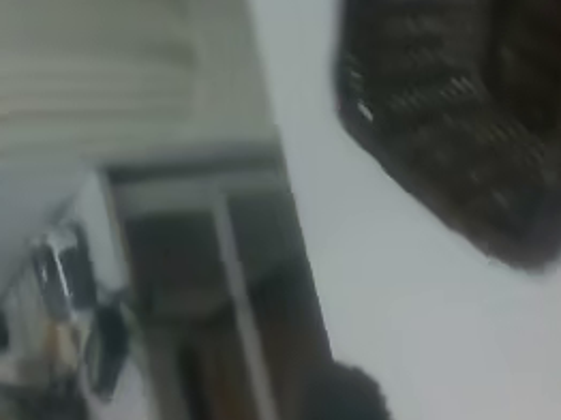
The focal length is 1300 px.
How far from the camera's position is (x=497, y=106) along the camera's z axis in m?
0.637

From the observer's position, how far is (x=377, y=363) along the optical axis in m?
0.812

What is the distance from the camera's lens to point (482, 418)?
2.368ft

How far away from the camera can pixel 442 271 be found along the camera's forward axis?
2.420 feet

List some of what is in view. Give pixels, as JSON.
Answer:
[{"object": "cluttered bench", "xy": [103, 412]}]
